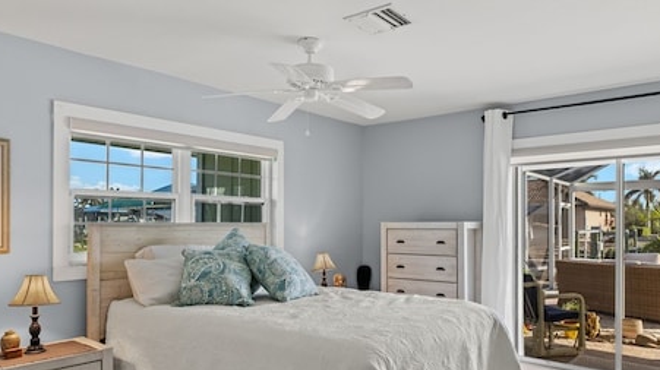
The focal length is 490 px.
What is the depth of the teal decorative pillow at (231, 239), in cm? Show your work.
Opposite edges: (216, 250), (238, 228)
True size ≈ 23.2 cm
Size in pixels = √((238 − 216)² + (250 − 228)²) = 31 px
Depth = focal length × true size ÷ size in pixels = 490 × 23.2 ÷ 31 = 366.7 cm
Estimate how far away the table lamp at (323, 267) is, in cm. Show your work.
Opposite edges: (315, 258), (328, 284)
True size ≈ 29.0 cm
Size in pixels = √((328 − 315)² + (284 − 258)²) = 29 px
Depth = focal length × true size ÷ size in pixels = 490 × 29.0 ÷ 29 = 490.0 cm
